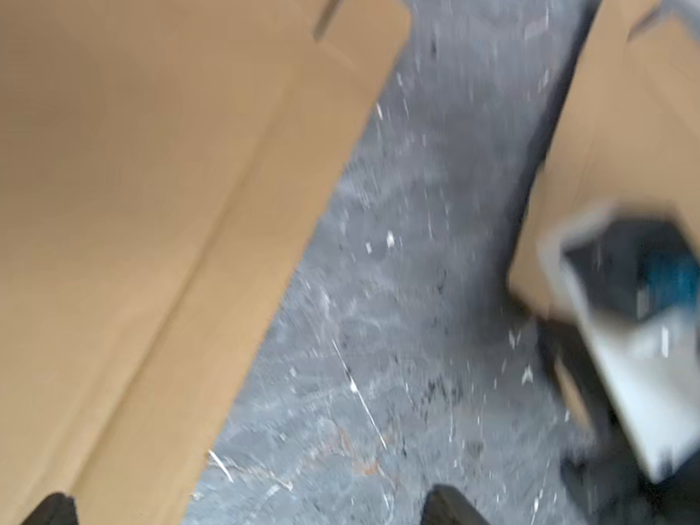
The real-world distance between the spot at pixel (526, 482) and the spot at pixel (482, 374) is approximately 0.071 meters.
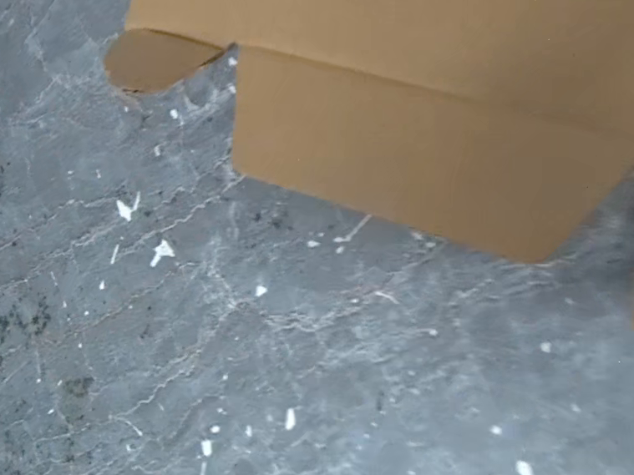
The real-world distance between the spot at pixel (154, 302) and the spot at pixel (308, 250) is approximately 0.069 meters.
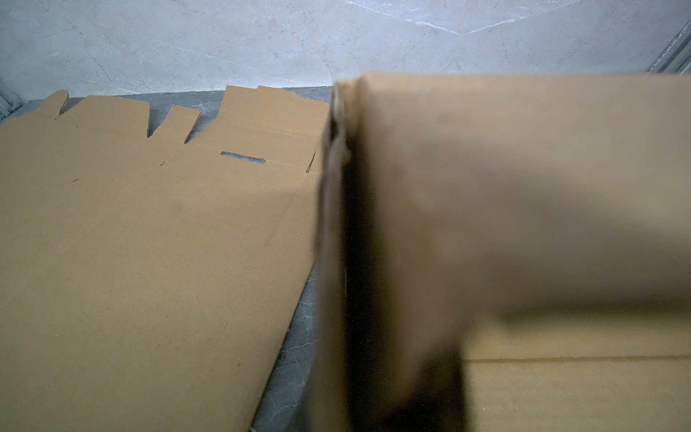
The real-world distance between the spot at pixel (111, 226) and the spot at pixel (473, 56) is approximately 0.556 meters.
